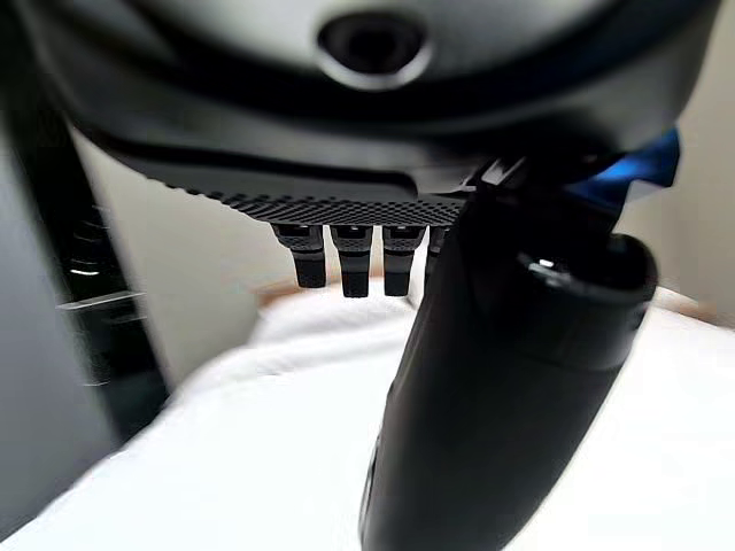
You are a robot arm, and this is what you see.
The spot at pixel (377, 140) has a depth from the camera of 5.4 cm.
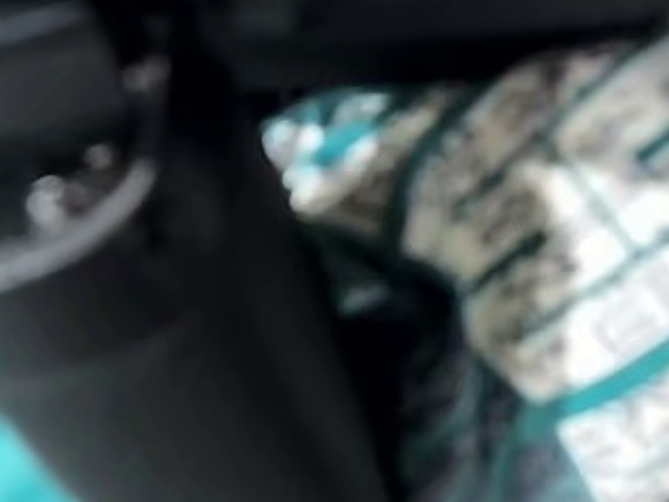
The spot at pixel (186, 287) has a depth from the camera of 7.4 cm.
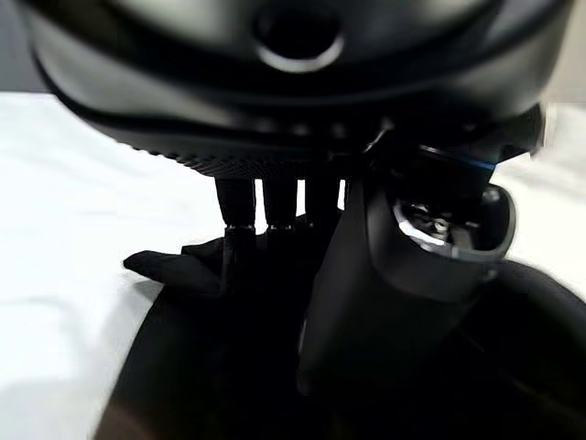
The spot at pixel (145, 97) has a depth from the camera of 5.2 cm.
